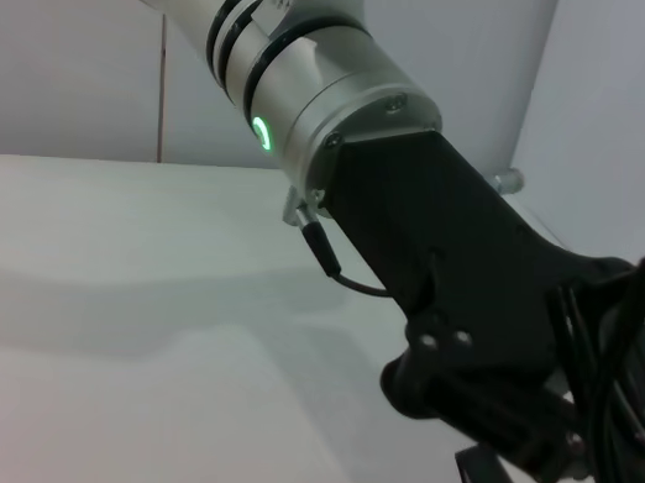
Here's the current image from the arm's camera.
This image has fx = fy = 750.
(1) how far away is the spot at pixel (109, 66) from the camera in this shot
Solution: 681 millimeters
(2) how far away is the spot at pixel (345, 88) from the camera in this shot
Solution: 227 millimeters
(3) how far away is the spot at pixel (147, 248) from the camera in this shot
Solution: 593 millimeters
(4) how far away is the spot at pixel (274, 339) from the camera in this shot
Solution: 516 millimeters
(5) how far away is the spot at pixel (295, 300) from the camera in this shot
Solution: 561 millimeters
